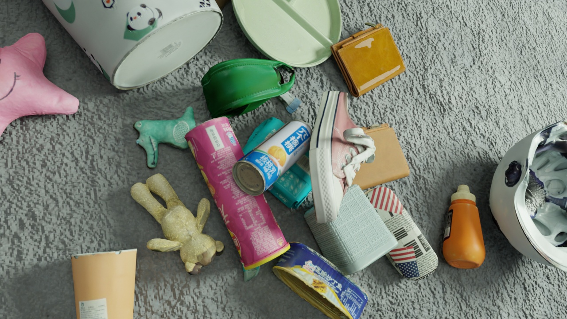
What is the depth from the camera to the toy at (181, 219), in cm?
57.1
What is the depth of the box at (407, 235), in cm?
65.5
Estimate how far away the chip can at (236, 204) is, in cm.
58.3
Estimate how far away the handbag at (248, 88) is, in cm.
62.1
